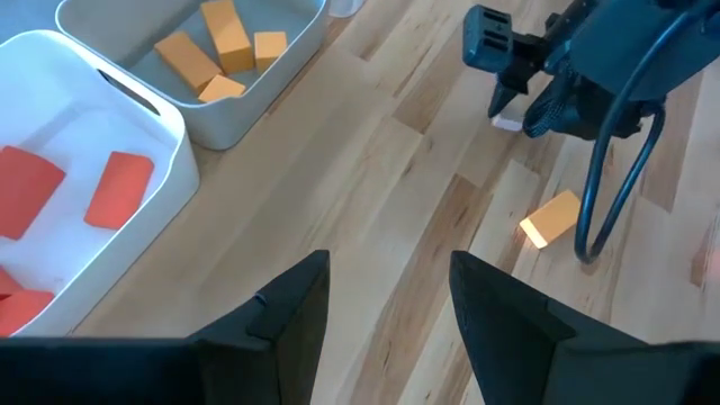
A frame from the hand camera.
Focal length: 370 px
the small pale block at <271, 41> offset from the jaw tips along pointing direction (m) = 0.271
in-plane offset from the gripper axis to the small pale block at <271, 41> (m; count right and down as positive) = (-0.095, -0.084)
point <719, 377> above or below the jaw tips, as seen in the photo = below
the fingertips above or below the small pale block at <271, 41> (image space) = below
